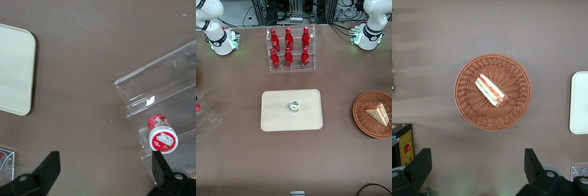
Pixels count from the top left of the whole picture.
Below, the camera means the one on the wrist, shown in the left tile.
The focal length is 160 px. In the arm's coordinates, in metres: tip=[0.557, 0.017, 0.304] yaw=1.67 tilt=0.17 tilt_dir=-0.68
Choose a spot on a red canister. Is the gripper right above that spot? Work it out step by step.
Red canister: at (162, 135)
Going straight down, the gripper lands at: (126, 89)
Offset right in the image ≈ 0.078 m
Offset up in the image ≈ -0.055 m
Image right, in the arm's axes = (cos(yaw), sin(yaw)) = (cos(1.67), sin(1.67)) = (-0.099, 0.995)
Image up, in the arm's axes = (-sin(yaw), cos(yaw)) = (-0.995, -0.099)
Move = offset right * image right + offset up * image up = 0.078 * (-0.099, 0.995) + (-0.055) * (-0.995, -0.099) = (0.047, 0.083) m
Target = tip + move = (0.557, 0.017) + (0.047, 0.083) = (0.604, 0.100) m
Length of the move = sqrt(0.047^2 + 0.083^2) = 0.095 m
Lined up (within 0.02 m)? 0.095 >= 0.02, so no
